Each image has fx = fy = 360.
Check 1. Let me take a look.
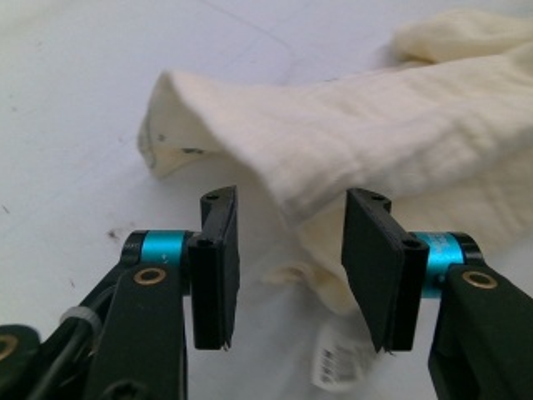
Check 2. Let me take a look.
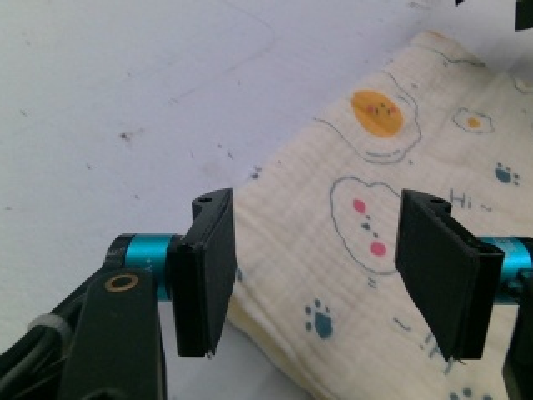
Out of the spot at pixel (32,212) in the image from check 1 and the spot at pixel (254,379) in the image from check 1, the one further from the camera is the spot at pixel (32,212) in the image from check 1.
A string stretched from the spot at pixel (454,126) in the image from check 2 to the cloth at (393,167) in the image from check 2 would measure 7.2 centimetres.
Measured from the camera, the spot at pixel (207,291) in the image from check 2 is 7.5 centimetres away.
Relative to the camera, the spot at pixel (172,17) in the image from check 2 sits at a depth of 28.9 centimetres.
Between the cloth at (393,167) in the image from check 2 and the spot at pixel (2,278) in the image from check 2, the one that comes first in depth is the spot at pixel (2,278) in the image from check 2.
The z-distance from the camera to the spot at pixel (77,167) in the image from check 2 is 18.6 centimetres.
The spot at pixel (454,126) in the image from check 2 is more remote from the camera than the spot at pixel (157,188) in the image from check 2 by 6.0 centimetres.
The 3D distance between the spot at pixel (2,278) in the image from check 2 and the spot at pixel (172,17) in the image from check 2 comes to 22.8 centimetres.
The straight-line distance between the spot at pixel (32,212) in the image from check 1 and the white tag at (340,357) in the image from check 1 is 15.7 centimetres.
